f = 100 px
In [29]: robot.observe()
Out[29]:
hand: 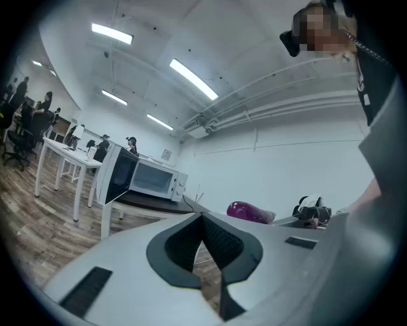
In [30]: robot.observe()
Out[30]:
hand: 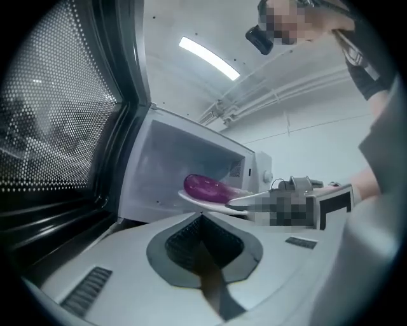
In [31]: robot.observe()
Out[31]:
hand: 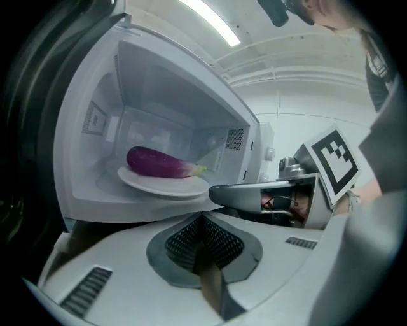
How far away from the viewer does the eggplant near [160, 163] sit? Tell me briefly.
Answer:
Roughly 0.15 metres.
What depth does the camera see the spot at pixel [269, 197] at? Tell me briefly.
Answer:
Approximately 0.09 metres.
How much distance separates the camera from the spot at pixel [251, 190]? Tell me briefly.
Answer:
Around 0.09 metres.
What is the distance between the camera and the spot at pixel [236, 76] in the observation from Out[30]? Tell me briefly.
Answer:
About 1.37 metres from the camera.
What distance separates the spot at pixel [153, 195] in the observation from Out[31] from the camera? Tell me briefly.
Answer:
Depth: 0.12 metres.
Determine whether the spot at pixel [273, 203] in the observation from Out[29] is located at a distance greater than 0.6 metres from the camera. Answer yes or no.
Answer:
Yes
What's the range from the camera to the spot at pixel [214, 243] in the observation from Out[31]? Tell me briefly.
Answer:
I'd say 0.07 metres.
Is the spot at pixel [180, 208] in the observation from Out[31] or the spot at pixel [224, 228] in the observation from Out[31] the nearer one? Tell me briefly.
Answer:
That's the spot at pixel [224, 228] in the observation from Out[31].
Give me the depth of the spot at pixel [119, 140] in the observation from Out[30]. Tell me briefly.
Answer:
Approximately 0.11 metres.
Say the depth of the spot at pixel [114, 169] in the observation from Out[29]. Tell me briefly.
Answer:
About 0.32 metres.
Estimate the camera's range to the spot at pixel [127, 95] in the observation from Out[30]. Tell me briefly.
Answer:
0.09 metres.
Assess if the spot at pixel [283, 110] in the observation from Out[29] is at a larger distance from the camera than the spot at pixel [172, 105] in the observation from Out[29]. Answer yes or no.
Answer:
No
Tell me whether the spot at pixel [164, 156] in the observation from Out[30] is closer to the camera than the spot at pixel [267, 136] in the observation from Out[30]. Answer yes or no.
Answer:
Yes
